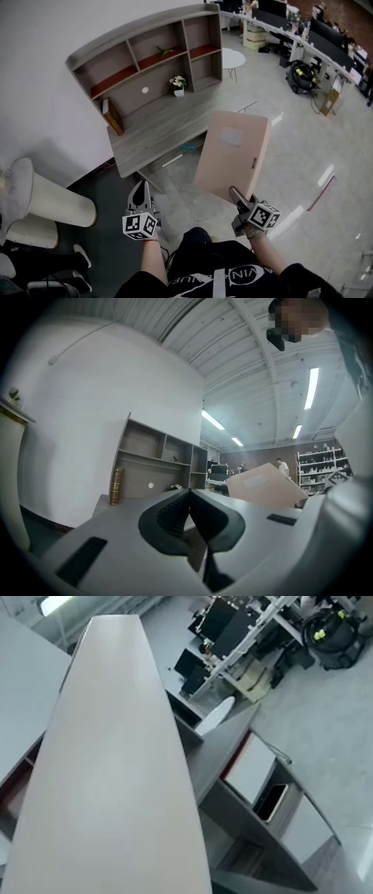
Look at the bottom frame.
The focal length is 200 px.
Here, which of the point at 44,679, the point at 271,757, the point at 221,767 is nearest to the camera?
the point at 221,767

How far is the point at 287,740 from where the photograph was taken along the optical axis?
2.039 m

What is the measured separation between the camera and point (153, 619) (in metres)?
4.227

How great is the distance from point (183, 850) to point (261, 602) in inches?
106.62

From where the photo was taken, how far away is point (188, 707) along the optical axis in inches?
159.54

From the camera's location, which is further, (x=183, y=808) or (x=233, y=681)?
(x=233, y=681)

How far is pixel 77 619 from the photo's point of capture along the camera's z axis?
2.517 m

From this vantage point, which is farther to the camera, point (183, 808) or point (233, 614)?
point (233, 614)

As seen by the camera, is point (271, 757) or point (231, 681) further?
point (231, 681)

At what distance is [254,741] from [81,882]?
69.5 cm

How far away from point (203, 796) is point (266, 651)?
3.317 metres

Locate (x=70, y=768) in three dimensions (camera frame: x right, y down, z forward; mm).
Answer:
(-48, 10, 76)

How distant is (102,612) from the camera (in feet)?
9.422

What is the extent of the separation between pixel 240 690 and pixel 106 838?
3379mm

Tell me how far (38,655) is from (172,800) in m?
1.232

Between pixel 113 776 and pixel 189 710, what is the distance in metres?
4.055

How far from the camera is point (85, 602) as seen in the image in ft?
7.956

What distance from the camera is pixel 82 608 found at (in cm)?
247.0

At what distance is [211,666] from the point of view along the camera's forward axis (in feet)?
10.356

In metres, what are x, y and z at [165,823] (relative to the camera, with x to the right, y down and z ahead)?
(-0.006, 0.029, 0.073)

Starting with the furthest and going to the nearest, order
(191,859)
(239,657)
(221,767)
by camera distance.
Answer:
(239,657) > (221,767) > (191,859)

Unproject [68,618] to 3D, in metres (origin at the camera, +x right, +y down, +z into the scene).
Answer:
(-1.489, -1.879, 2.335)

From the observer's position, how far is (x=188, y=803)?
0.082 m
